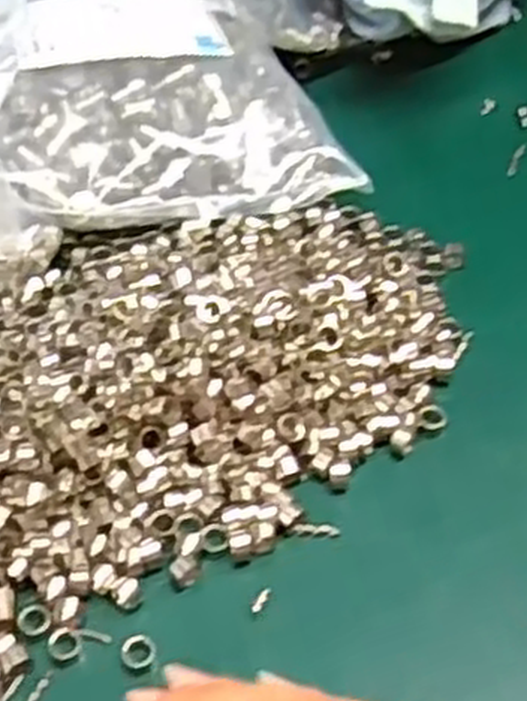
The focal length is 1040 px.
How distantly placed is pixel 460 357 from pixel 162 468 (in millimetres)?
126

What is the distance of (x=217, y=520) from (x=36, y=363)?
96 millimetres

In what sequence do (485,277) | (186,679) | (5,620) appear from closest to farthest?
(186,679), (5,620), (485,277)

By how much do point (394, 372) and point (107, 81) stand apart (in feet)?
0.652

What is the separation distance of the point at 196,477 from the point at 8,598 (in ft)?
0.242

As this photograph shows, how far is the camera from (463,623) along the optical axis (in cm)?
33.4

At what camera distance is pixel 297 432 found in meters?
0.371

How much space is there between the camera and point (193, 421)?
368 millimetres

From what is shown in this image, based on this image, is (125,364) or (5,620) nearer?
(5,620)

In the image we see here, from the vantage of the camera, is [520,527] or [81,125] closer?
[520,527]

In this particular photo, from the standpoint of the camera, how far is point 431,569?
0.348 m

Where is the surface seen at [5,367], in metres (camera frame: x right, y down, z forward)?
(-0.097, 0.006, 0.389)

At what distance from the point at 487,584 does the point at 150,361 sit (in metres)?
0.139

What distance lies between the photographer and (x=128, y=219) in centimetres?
45.0

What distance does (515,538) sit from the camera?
1.164 feet

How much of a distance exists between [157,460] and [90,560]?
0.041 m

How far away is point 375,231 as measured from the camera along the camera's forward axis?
45.1cm

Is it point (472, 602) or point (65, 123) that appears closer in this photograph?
point (472, 602)

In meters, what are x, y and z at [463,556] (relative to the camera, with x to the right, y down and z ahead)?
(0.067, 0.069, 0.351)

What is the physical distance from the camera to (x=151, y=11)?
508mm

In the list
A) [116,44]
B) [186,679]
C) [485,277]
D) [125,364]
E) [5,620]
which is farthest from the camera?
[116,44]

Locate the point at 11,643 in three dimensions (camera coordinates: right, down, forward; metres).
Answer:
(-0.078, 0.090, 0.320)

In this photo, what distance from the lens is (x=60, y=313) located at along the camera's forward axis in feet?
1.373
